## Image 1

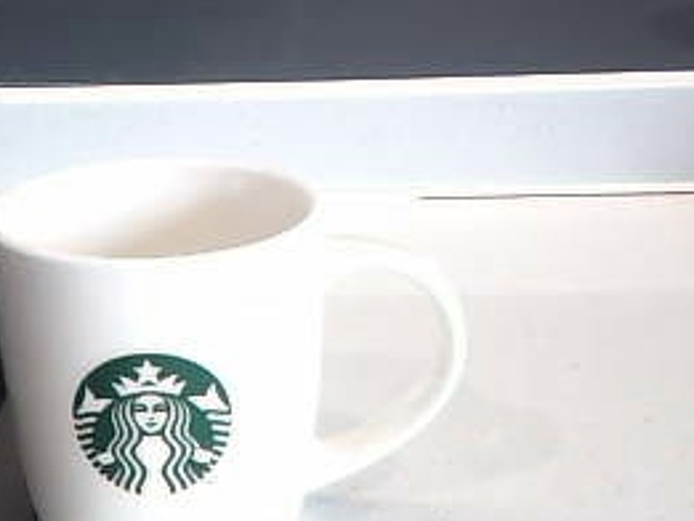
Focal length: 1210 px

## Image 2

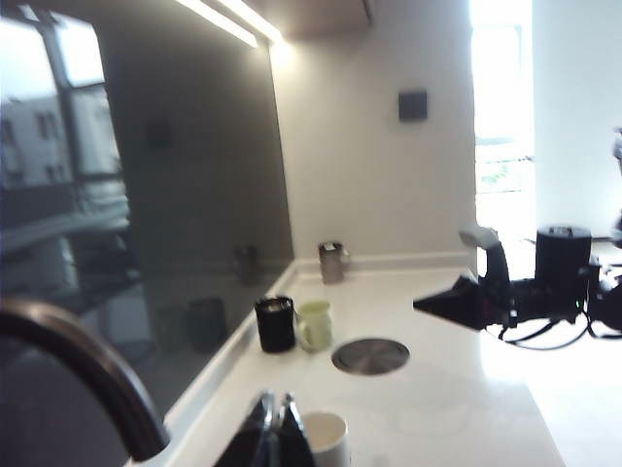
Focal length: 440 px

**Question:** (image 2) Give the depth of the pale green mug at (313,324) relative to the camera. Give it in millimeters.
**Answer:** 968

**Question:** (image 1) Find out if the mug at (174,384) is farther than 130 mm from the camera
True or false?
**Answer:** True

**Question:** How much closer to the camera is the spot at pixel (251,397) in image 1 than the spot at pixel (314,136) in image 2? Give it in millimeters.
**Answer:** 1133

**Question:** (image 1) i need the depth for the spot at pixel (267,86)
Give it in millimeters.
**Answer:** 597

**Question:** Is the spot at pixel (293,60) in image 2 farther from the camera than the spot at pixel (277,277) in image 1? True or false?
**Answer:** True

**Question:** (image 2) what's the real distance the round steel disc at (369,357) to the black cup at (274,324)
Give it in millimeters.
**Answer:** 224

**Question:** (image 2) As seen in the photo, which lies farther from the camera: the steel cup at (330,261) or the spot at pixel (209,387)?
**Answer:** steel cup at (330,261)

